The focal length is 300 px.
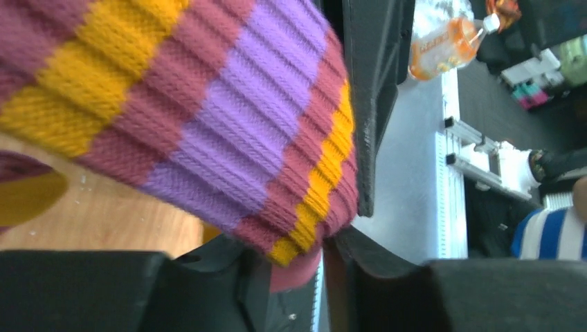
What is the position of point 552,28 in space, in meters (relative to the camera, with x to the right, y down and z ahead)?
(1.725, -0.955, 2.007)

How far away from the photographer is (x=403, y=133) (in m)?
0.709

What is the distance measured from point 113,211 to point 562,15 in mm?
2790

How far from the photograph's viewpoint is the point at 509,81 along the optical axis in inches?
135.92

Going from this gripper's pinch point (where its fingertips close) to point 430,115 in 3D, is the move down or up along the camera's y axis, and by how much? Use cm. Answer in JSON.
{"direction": "up", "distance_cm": 16.1}

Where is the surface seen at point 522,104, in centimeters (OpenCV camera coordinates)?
(279.5, -81.2, 368.2)

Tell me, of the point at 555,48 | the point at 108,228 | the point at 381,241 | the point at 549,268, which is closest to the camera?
the point at 549,268

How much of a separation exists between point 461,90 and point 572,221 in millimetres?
2226

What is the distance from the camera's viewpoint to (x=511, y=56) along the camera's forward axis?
2074 mm

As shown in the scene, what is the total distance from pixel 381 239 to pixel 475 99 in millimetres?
2920

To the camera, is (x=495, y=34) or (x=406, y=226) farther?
(x=495, y=34)

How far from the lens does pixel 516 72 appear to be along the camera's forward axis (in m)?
3.329

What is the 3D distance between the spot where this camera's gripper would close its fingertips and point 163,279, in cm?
11.6

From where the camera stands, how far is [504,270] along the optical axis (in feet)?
0.110

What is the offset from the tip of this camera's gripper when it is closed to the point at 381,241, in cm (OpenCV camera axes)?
(16.7, 12.7, 44.8)

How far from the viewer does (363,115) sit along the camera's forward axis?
0.101 metres

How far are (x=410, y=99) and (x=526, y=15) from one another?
2098mm

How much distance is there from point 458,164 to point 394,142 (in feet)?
0.788

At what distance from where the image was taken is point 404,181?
67.7 centimetres

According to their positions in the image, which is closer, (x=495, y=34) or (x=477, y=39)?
(x=477, y=39)

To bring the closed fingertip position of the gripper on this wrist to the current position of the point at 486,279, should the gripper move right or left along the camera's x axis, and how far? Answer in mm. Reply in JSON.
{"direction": "right", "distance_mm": 22}

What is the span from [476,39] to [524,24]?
6.584 feet

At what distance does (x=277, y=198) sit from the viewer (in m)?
0.069

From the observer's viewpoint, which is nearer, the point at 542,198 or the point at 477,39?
the point at 477,39

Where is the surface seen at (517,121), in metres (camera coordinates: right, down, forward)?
(2.563, -0.561, 3.464)

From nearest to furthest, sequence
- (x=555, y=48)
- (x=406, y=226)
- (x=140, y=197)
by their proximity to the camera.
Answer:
(x=140, y=197) < (x=406, y=226) < (x=555, y=48)

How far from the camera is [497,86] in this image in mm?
3342
